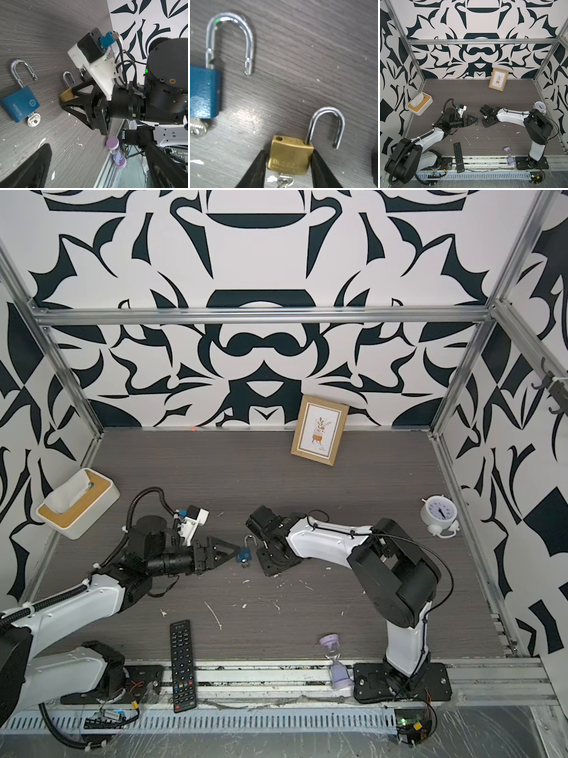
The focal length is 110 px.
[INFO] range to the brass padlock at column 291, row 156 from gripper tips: 0.9 centimetres
